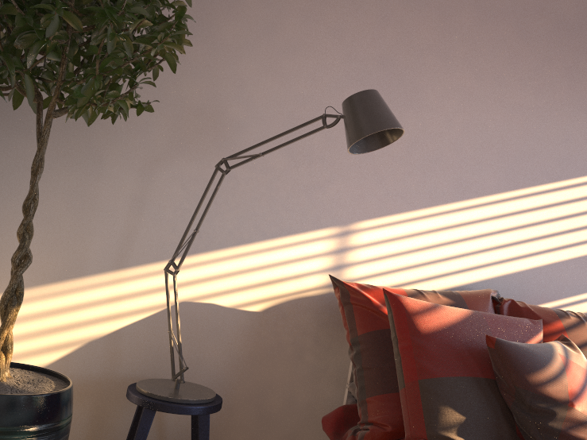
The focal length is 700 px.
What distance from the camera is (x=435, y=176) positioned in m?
2.99

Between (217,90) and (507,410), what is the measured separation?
62.4 inches

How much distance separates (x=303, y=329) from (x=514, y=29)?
1581 mm

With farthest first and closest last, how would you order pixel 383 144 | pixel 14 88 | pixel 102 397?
pixel 102 397
pixel 383 144
pixel 14 88

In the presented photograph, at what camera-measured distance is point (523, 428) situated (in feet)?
7.20

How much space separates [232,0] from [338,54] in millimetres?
467

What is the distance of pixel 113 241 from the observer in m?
2.68

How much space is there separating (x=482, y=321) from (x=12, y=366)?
5.22ft

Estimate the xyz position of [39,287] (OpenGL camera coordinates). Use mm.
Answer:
(-936, -251, -2619)

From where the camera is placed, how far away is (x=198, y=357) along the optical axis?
9.05 ft

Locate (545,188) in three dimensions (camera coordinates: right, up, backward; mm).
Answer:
(1125, 140, -3114)

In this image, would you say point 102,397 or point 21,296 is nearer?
point 21,296

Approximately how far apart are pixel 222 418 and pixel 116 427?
409mm

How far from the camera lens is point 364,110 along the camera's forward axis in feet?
7.30

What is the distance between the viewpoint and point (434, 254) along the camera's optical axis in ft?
9.82

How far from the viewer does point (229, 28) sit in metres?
2.78

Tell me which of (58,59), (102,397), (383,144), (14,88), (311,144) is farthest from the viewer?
(311,144)

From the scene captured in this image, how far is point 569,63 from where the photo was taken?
123 inches

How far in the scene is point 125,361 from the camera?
8.84 feet

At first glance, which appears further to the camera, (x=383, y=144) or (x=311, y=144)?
(x=311, y=144)

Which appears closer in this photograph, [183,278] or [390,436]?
[390,436]

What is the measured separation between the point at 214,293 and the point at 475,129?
1.31 m

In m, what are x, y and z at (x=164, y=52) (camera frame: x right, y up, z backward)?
(-0.37, 0.48, -2.06)
